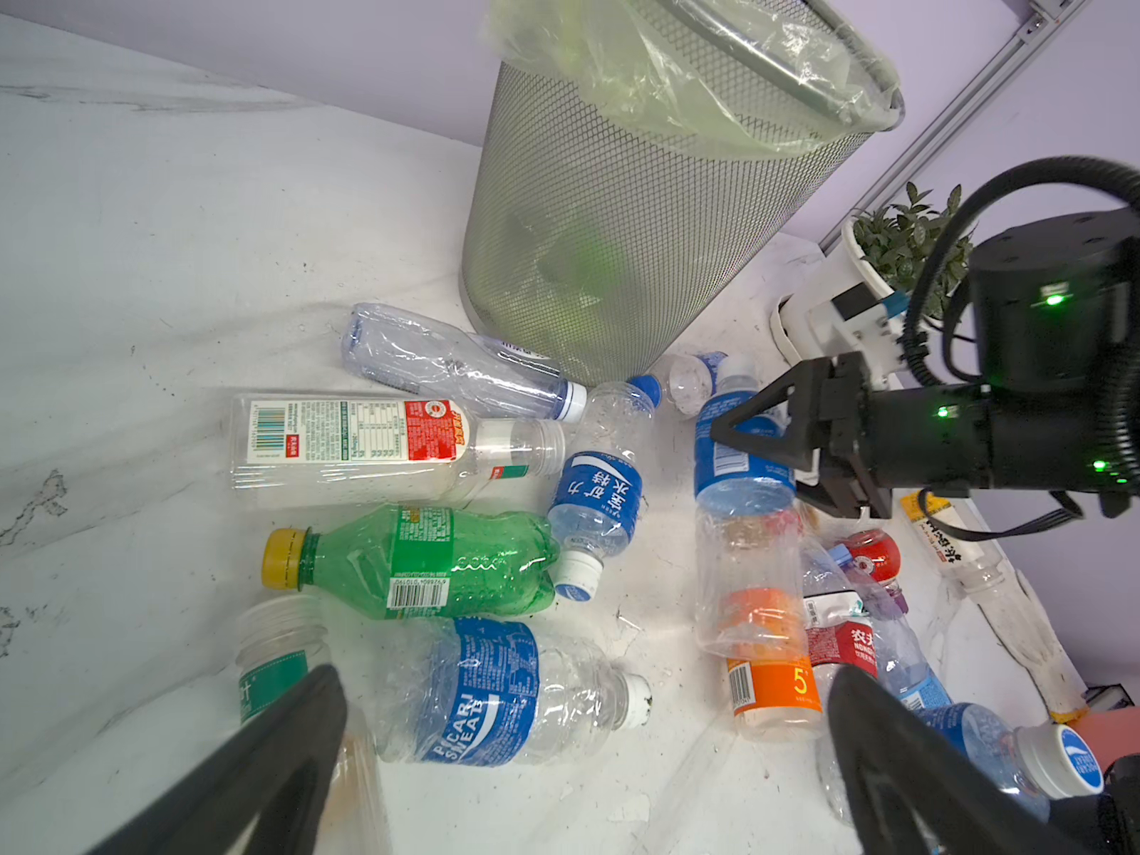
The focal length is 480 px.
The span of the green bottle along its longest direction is 16.0 cm.
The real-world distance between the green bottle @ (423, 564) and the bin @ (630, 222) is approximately 22.5 cm.
